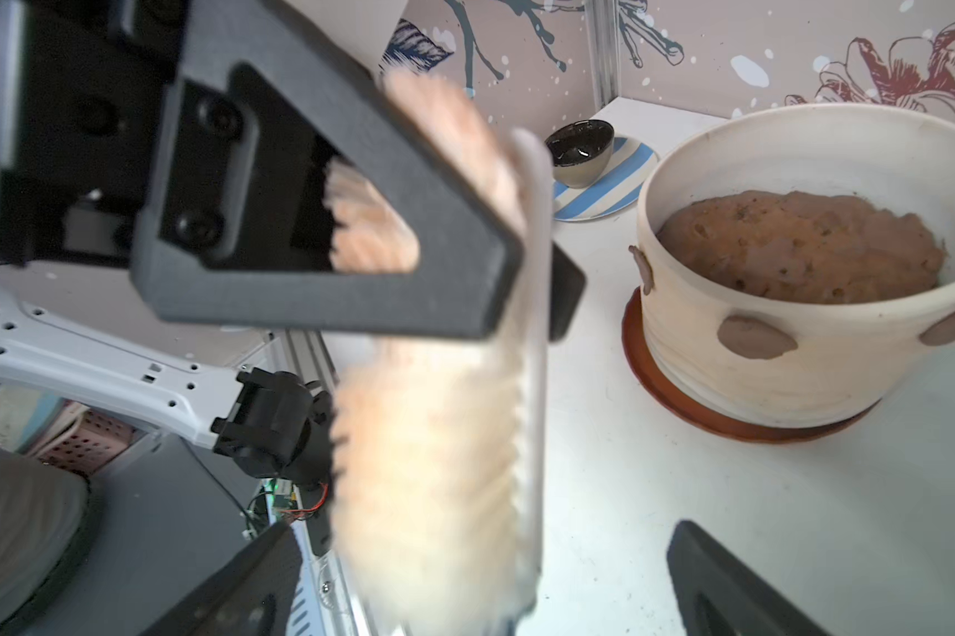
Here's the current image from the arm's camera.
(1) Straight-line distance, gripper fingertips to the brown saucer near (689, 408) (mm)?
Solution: Approximately 306 millimetres.
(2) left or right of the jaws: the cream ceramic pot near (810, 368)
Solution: It's right for the cream ceramic pot near (810, 368).
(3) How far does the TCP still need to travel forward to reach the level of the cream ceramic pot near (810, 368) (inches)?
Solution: Something like 5.4 inches.
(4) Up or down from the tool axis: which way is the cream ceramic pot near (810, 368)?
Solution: Move the gripper down.
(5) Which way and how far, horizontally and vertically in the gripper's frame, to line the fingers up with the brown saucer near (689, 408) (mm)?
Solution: The gripper should go 185 millimetres to the right and 123 millimetres down.
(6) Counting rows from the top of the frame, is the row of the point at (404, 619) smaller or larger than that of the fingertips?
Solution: The row number is larger for the point at (404, 619).
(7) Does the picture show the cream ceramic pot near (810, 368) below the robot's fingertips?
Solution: No.
